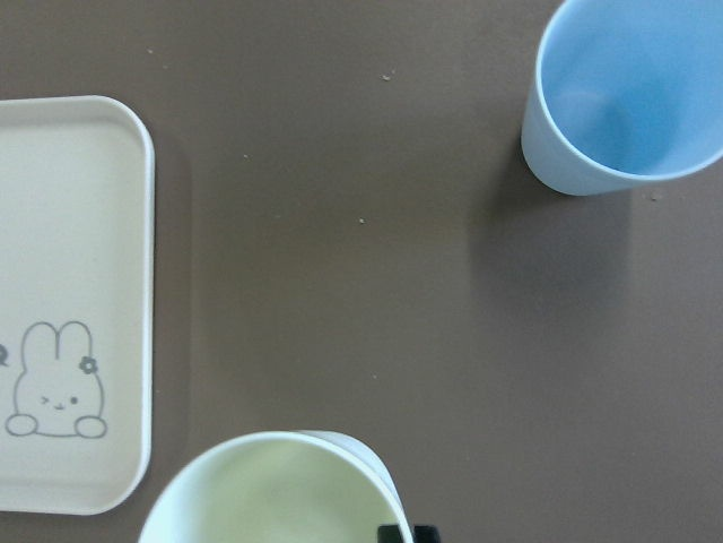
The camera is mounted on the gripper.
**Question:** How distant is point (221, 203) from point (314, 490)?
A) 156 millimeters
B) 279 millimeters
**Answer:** A)

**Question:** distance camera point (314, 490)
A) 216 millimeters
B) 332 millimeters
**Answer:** A)

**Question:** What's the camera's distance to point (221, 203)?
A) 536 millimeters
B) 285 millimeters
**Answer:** B)

